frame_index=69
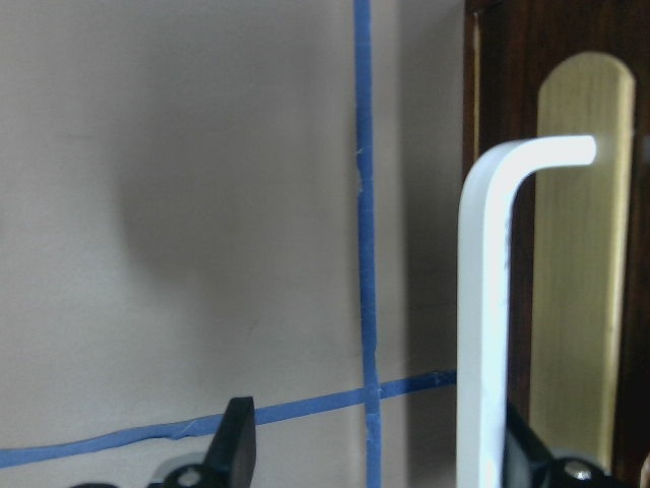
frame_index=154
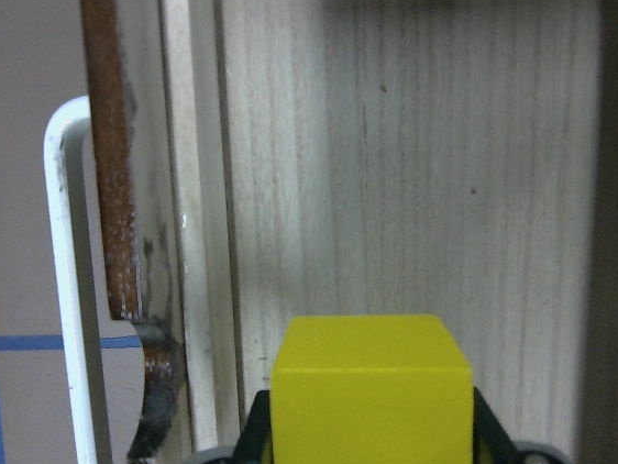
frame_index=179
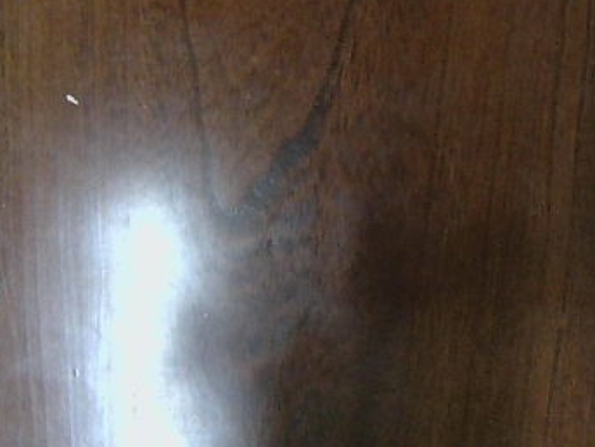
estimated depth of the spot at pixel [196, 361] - 0.294 metres
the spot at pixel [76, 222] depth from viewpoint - 0.292 metres
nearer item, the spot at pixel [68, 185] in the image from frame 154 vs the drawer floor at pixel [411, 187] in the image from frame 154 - the spot at pixel [68, 185] in the image from frame 154
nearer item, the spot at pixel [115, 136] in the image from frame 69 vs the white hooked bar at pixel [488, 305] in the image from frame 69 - the white hooked bar at pixel [488, 305] in the image from frame 69
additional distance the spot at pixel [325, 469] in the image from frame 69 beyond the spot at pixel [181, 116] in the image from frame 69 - 0.053 metres
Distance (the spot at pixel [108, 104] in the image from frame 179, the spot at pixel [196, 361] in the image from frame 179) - 0.096 metres
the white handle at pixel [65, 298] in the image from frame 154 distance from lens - 0.180 metres
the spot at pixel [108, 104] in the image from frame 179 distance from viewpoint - 0.287 metres
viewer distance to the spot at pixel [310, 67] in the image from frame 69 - 0.254 metres
